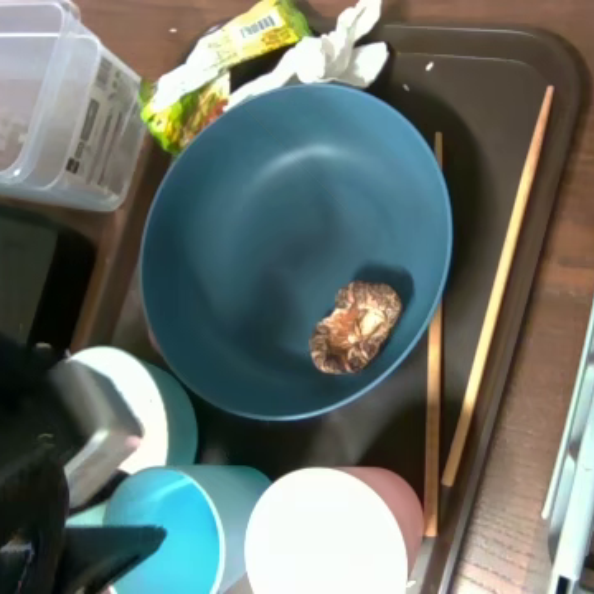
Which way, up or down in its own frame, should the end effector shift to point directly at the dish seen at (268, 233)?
down
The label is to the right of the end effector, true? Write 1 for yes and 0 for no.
0
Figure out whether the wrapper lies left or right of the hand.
left
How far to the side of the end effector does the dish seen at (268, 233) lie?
left by 5.4 cm
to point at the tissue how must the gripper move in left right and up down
left by 0.3 cm, up by 7.0 cm
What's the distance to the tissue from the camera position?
33.5 cm
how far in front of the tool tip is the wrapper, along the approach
32.6 cm
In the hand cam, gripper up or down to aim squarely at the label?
up
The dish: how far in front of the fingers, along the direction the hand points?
28.5 cm
